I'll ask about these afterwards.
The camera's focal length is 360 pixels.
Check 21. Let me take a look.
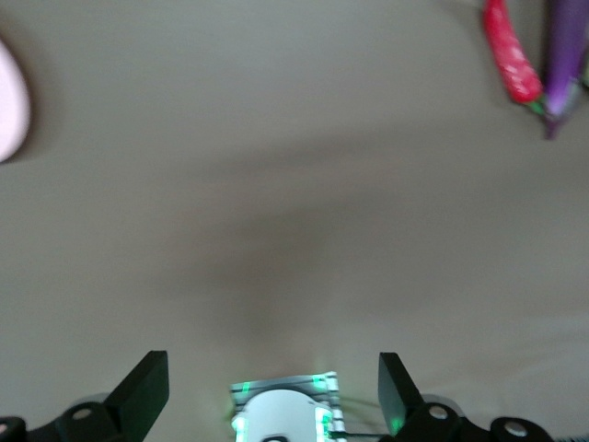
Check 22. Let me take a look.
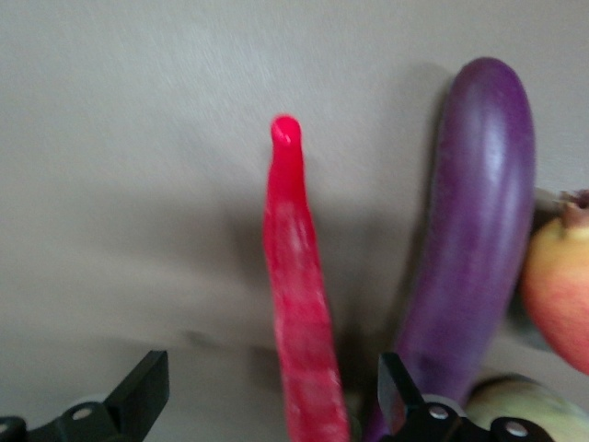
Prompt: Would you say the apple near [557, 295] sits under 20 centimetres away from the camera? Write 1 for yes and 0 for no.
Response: 1

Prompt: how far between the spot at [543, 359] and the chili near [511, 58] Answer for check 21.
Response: That's roughly 54.1 centimetres.

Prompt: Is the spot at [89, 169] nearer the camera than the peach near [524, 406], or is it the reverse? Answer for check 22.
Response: The spot at [89, 169] is closer to the camera.

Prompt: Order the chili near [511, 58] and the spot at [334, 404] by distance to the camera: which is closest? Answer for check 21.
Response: Looks like the chili near [511, 58].

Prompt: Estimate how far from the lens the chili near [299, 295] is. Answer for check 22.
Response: About 16.2 centimetres.

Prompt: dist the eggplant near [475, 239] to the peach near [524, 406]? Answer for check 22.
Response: My estimate is 10.7 centimetres.

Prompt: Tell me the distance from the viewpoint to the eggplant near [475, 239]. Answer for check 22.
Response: 12.9 centimetres from the camera.

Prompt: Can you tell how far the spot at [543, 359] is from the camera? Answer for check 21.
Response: Approximately 65.4 centimetres.

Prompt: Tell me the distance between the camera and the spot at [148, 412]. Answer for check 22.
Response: It's 13.0 centimetres away.

